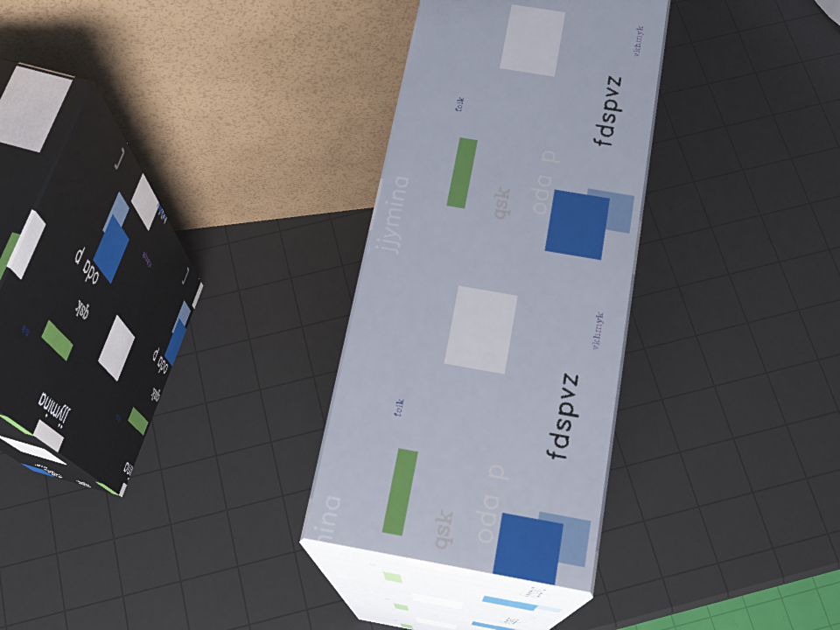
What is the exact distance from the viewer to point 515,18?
11.26 inches

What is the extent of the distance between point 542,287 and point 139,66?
0.610 feet

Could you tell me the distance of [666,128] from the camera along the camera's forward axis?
512mm

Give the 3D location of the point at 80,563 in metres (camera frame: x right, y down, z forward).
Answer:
(-0.138, 0.101, 0.447)

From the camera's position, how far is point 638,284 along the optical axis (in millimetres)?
485

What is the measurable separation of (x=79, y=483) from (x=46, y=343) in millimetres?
125

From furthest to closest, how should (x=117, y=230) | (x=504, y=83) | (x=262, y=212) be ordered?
(x=262, y=212) → (x=117, y=230) → (x=504, y=83)

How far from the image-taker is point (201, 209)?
1.575ft

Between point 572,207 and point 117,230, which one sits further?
point 117,230

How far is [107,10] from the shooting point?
34.4cm

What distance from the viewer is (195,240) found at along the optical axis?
0.495m

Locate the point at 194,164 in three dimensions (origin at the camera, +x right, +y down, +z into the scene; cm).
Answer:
(-9.0, -6.1, 44.2)

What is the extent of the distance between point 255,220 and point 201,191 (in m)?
0.038

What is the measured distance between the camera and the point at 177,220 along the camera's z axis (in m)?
0.487

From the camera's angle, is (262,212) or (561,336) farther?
(262,212)

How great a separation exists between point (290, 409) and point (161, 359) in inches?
2.26

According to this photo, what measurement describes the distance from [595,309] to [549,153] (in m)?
0.042

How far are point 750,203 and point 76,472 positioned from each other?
12.27 inches

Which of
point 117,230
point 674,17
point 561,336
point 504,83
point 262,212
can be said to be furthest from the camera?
point 674,17

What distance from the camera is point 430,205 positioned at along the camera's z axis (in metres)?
0.268

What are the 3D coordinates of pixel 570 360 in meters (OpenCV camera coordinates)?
(0.035, 0.010, 0.254)

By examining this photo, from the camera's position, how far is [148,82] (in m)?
0.384

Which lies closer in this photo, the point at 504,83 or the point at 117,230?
the point at 504,83
